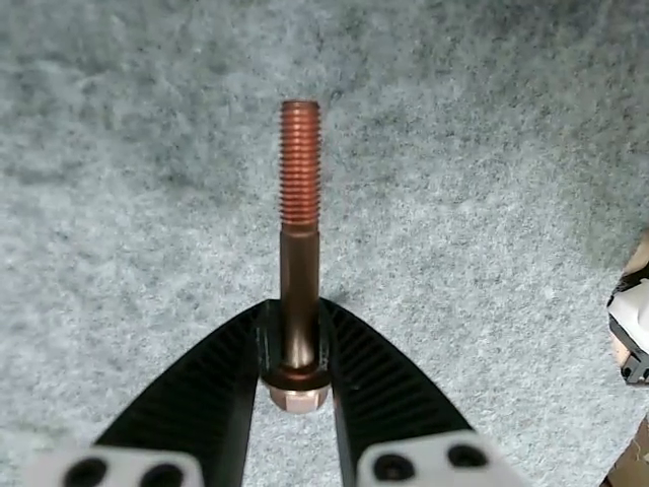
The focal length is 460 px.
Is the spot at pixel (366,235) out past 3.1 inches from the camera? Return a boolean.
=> true
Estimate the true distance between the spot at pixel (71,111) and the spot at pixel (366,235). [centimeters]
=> 10.5 centimeters
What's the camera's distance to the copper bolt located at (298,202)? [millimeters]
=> 109 millimeters
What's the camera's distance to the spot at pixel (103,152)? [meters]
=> 0.144 meters
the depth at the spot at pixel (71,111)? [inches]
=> 5.4 inches
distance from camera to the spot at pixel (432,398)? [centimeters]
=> 9.1 centimeters
